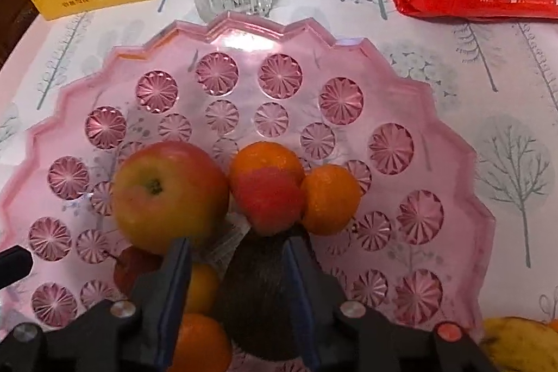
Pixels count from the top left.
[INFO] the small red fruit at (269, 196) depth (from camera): 14.9 cm
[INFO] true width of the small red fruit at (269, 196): 2.8 cm
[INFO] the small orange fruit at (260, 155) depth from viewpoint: 18.8 cm
